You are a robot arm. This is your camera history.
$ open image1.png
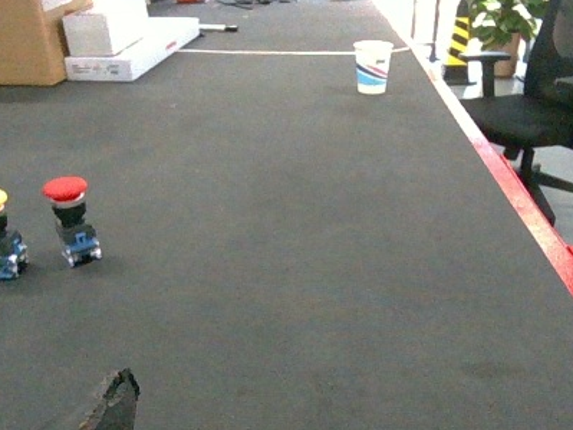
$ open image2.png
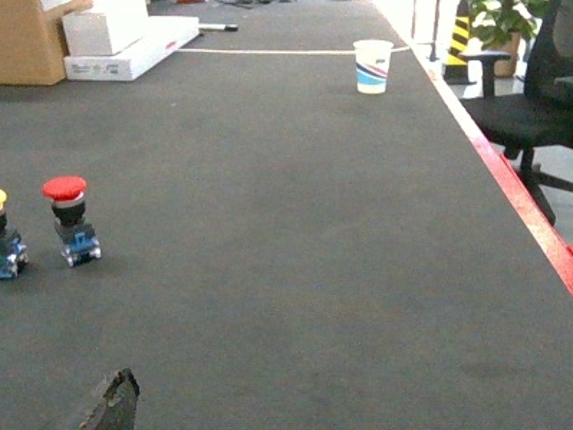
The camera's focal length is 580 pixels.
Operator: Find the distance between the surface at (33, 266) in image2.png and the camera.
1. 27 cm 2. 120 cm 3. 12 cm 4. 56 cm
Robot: 4
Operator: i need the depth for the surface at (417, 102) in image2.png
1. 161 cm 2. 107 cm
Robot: 2
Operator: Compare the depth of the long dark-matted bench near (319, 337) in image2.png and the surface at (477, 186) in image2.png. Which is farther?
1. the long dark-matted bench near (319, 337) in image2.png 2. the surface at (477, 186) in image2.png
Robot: 2
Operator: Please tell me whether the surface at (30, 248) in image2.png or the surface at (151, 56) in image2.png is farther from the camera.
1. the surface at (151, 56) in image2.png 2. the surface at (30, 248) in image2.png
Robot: 1
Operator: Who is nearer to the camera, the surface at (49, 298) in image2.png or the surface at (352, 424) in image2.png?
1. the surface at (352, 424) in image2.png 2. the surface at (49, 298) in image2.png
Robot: 1
